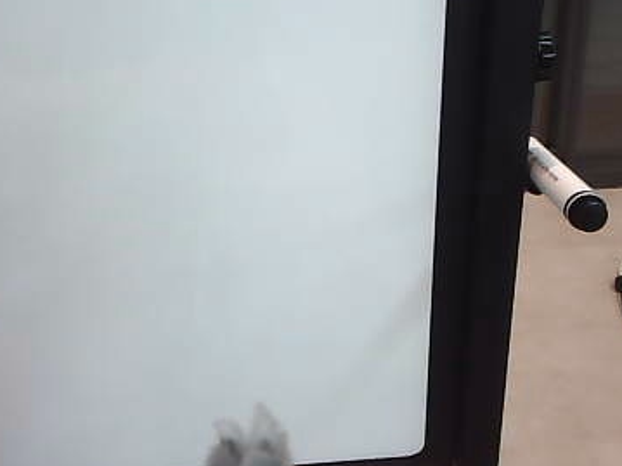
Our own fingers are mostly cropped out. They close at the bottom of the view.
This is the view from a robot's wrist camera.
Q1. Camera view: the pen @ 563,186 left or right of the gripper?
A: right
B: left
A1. A: right

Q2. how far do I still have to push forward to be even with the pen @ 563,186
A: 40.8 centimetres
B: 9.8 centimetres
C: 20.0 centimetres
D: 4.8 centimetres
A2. C: 20.0 centimetres

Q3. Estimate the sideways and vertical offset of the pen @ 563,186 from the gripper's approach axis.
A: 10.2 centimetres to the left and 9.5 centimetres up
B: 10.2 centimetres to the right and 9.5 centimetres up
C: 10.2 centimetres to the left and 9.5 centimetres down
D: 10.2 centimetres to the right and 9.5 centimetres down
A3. D: 10.2 centimetres to the right and 9.5 centimetres down

